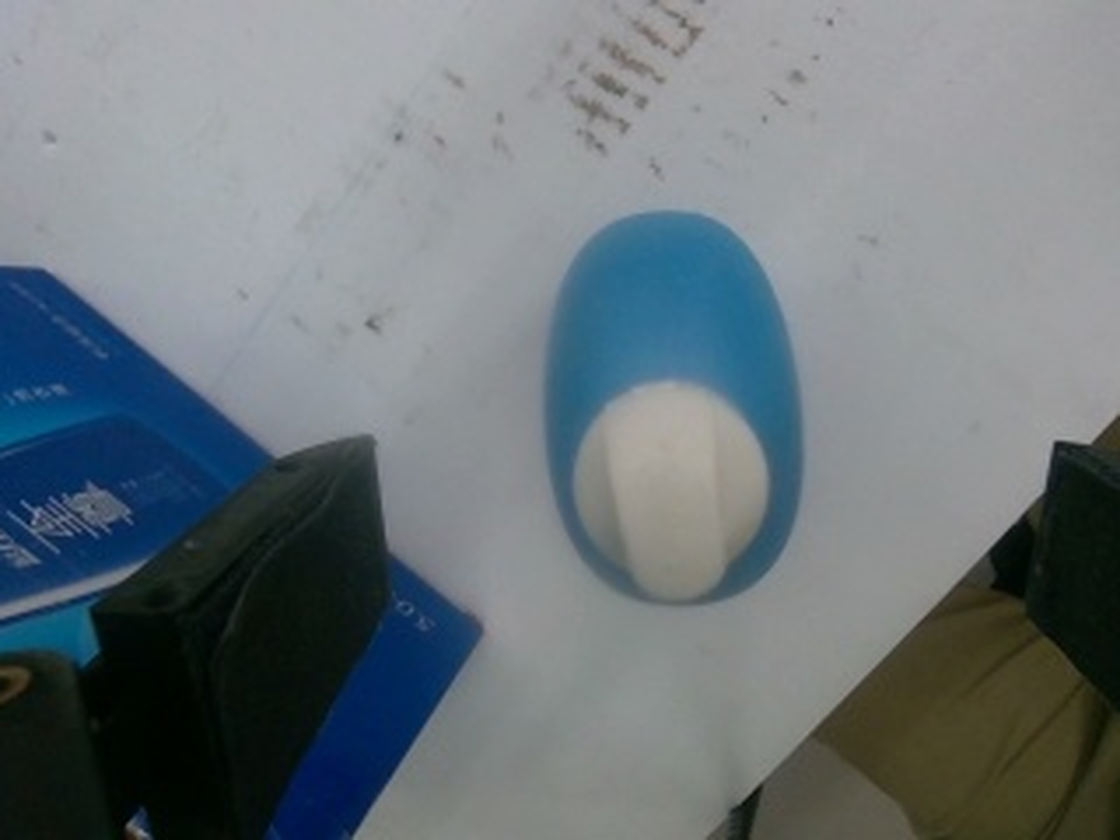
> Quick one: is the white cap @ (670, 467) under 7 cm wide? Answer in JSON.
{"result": true}
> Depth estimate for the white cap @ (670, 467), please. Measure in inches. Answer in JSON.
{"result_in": 4.7}
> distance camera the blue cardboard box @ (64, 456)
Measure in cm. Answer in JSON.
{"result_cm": 24.3}
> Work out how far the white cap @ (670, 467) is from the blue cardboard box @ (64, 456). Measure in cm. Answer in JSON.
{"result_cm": 22.6}
